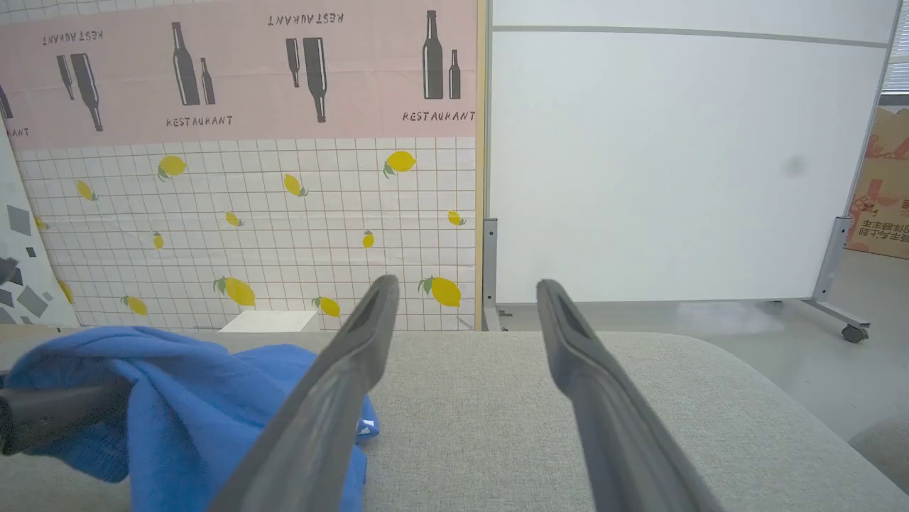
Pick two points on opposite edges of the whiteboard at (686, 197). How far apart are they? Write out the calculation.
Actual span ~ 77.3 cm
Edge pixels: (685, 299), (688, 36)
Apparent span = sqrt((688 - 685)**2 + (299 - 36)**2) = 263 px
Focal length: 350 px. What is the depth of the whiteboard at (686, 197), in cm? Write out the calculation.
Distance from the camera = focal length * actual span / apparent span = 350 * 77.3 / 263 = 102.9 cm
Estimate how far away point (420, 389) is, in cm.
36.1
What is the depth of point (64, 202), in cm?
91.7
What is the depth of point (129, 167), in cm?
88.4
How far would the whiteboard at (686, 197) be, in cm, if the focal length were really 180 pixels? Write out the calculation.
Distance from the camera = focal length * actual span / apparent span = 180 * 77.3 / 263 = 52.9 cm
